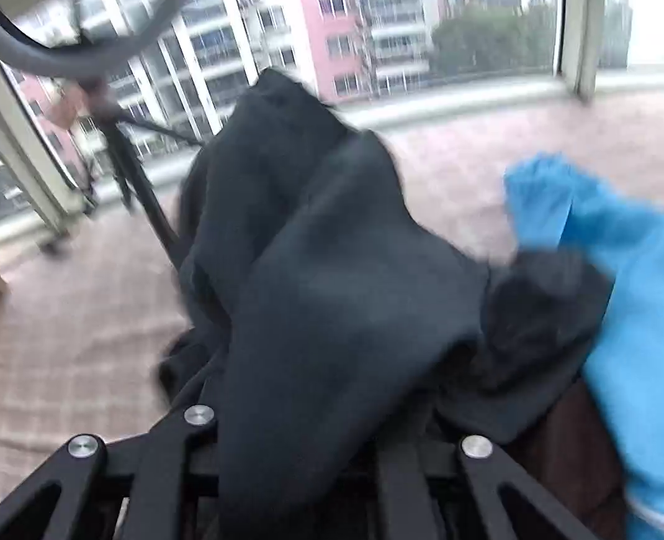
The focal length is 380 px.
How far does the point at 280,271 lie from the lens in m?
0.083

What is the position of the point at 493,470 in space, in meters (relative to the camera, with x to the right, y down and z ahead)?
(0.034, 0.041, 0.065)

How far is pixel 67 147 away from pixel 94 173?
59mm

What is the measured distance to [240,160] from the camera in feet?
0.336

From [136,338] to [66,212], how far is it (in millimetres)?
298

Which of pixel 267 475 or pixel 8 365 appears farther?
pixel 8 365

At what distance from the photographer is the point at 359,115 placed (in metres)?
0.508

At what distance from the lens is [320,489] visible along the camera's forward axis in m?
0.071

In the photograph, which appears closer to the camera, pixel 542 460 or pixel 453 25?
pixel 542 460

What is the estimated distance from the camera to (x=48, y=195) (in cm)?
43.7

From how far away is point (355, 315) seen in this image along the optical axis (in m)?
0.077

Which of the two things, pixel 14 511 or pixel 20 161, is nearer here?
pixel 14 511

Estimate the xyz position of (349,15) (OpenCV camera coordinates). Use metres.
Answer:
(0.032, -0.319, 0.406)

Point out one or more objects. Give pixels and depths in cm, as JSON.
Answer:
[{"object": "black garment", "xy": [340, 286], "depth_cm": 8.2}]

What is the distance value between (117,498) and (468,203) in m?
0.392

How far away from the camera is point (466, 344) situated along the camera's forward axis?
0.268ft

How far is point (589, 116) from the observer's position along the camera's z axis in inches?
18.65

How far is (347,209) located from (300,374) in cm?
4.0
